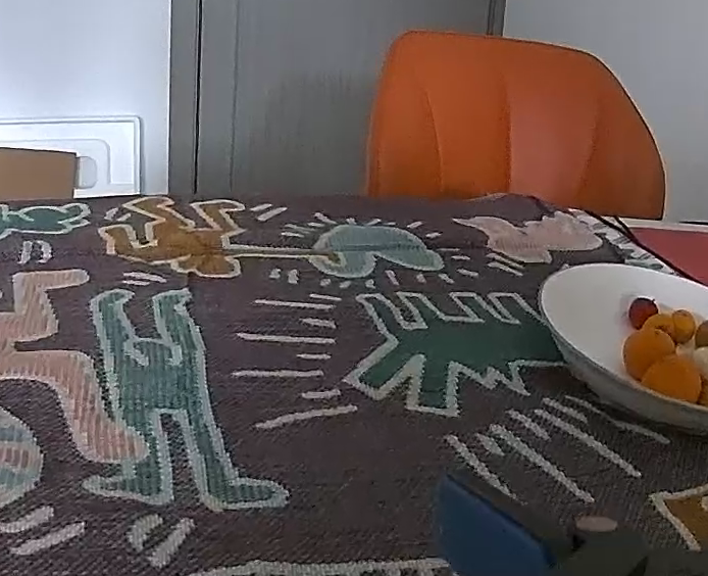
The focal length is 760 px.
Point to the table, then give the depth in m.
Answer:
[300,451], 0.390 m

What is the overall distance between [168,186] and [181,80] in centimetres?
27.9

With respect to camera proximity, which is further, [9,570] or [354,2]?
[354,2]

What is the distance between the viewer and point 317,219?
702 mm

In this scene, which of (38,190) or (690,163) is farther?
(38,190)

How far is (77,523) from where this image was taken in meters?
0.311

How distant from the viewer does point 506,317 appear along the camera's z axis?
561 mm

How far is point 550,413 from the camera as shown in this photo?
1.459 ft

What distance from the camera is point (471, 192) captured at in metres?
1.053

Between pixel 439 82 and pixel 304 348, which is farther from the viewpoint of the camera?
pixel 439 82

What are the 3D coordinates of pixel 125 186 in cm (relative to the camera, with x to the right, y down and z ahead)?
(-57.1, -26.0, 184.7)

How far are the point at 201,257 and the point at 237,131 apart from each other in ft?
4.488

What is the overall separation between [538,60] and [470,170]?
8.47 inches

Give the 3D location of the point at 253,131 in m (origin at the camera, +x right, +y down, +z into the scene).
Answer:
(-0.251, -0.402, 1.909)

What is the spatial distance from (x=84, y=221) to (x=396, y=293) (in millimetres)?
280

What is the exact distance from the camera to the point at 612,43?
4.990 ft

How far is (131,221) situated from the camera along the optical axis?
0.643 metres

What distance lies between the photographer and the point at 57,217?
64.0cm
